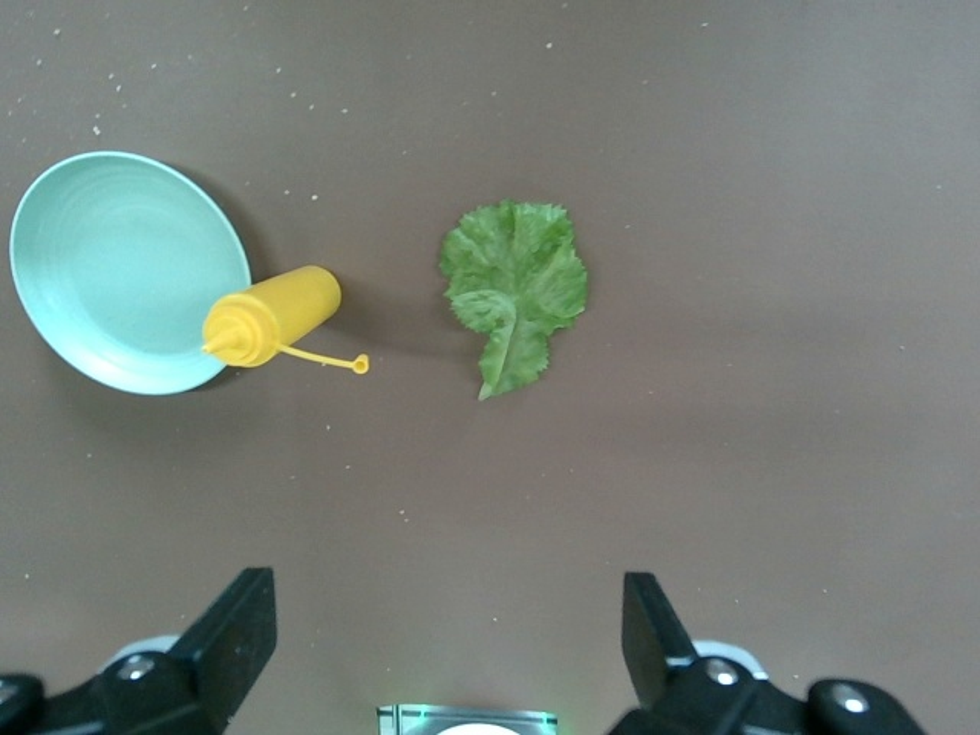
* **the yellow squeeze bottle at 256,322 depth value:** 35.9 centimetres
* **shift to point the jaws at the yellow squeeze bottle at 256,322:** left by 13.2 centimetres / up by 6.6 centimetres
* **the lettuce at 512,267 depth along approach from fingertips:** 33.4 centimetres
* **the lettuce at 512,267 alignment move from the gripper axis:** right by 2.9 centimetres / up by 10.6 centimetres
